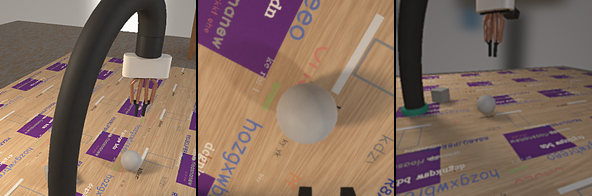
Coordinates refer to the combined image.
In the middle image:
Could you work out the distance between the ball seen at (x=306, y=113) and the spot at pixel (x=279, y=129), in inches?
About 3 in
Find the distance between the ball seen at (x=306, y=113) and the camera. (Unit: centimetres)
About 26 cm
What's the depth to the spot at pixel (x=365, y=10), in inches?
About 11 in
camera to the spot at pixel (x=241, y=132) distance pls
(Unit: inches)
About 14 in
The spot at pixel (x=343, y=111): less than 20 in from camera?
Yes
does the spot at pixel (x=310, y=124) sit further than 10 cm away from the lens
Yes
